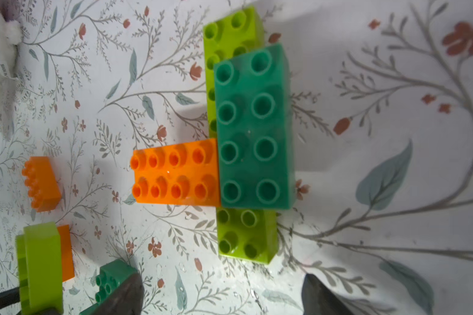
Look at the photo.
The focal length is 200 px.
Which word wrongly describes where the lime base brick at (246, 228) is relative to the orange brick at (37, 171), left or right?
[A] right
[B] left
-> [B] left
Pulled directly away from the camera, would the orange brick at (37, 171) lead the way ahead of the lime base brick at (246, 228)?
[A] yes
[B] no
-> [A] yes
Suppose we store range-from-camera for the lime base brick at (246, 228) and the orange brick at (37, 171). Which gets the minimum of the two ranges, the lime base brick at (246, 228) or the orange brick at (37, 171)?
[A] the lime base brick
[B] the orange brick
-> [A] the lime base brick
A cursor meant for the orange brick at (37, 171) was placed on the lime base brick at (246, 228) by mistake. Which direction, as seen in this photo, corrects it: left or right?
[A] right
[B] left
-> [B] left
